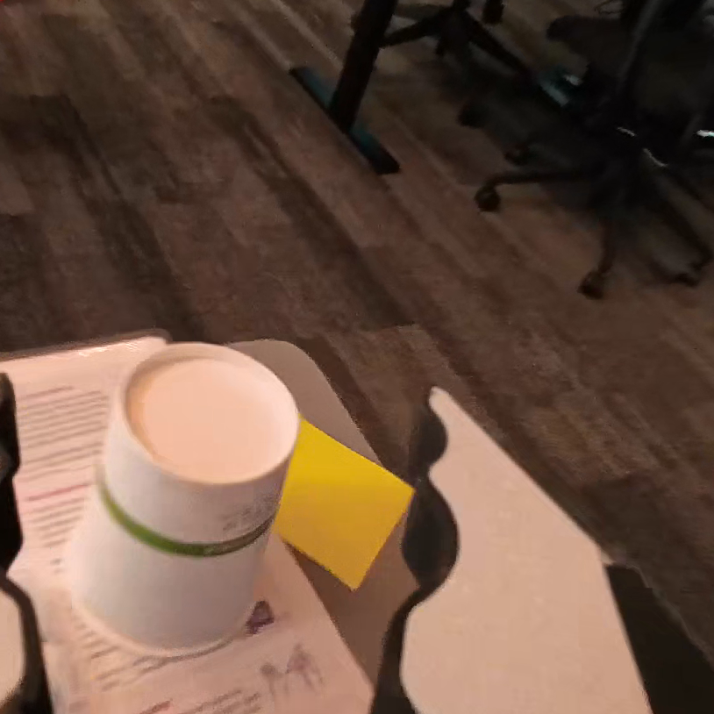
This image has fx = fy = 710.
Can you tell me whether pixel x=690, y=308 or the yellow note at x=341, y=514 is closer to the camera? Use a full sentence.
Of pixel x=690, y=308 and the yellow note at x=341, y=514, nearest the camera position is the yellow note at x=341, y=514.
Which one is less deep in the scene, pixel x=321, y=648 or pixel x=70, y=365? Use a full sentence.
In the depth comparison of pixel x=321, y=648 and pixel x=70, y=365, the closer one is pixel x=321, y=648.
Tell me how far into the scene pixel x=496, y=139 sits, measured from the camera. Use a full sentence.
The distance from the camera to pixel x=496, y=139 is 254.5 centimetres.
How far would I have to move to get from pixel x=690, y=308 to the yellow note at x=341, y=514 in a straight line? Use a full sentence.
The 3D distance between pixel x=690, y=308 and the yellow note at x=341, y=514 comes to 198.4 centimetres.
